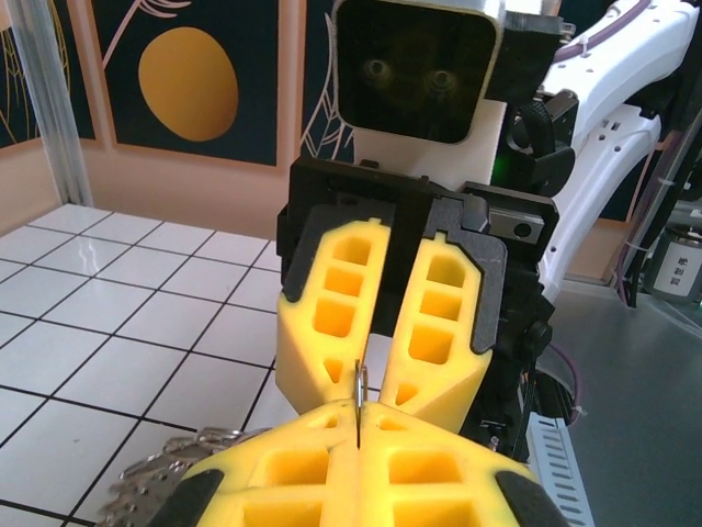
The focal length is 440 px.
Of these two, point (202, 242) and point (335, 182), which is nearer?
point (335, 182)

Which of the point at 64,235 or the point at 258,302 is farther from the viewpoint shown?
the point at 64,235

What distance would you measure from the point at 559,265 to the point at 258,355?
0.342 m

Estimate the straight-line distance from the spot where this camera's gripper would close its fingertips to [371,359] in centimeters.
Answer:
44.1

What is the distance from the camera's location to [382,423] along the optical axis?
0.081m

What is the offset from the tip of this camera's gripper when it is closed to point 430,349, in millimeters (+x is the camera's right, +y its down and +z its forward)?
(21, -12, 23)

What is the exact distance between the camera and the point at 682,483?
42.2cm

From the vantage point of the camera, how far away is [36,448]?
38.8 centimetres

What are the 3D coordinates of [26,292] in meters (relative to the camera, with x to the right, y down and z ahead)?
(-0.428, 0.035, 0.571)

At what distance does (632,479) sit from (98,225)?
2.715ft

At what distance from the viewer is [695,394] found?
0.529 metres

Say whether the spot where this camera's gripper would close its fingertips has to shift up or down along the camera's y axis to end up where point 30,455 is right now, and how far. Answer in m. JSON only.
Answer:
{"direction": "down", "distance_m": 0.134}

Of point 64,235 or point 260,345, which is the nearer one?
point 260,345

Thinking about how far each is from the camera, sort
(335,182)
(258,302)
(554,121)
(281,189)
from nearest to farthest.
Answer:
(335,182)
(554,121)
(258,302)
(281,189)

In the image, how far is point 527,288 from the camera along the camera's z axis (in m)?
0.170

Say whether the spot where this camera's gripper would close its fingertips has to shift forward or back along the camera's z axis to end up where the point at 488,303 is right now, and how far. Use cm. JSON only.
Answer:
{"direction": "forward", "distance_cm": 2.5}

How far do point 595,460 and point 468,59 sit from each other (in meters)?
0.462

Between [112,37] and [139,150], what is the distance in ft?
0.612

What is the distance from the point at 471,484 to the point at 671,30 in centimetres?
40.9

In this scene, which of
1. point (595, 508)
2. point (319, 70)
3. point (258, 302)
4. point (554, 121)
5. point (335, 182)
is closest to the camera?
point (335, 182)

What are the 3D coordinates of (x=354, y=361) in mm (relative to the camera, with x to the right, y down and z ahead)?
(1, 24, 108)

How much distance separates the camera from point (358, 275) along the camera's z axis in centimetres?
12.4

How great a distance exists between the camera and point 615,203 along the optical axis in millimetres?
683

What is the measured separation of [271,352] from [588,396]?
380 mm

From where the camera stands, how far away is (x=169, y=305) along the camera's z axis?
579 millimetres

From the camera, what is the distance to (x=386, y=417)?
0.271ft

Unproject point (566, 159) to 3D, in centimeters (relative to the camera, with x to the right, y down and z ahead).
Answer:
(13.2, -6.4, 26.1)
